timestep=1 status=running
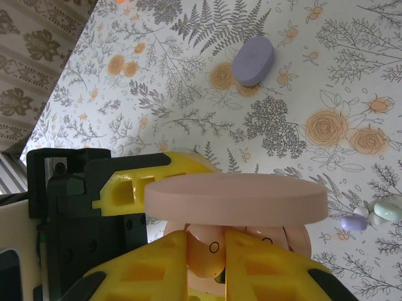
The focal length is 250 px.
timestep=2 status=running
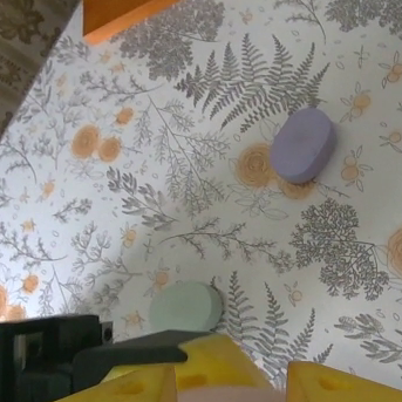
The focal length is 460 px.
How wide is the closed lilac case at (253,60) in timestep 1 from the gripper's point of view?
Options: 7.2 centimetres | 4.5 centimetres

4.5 centimetres

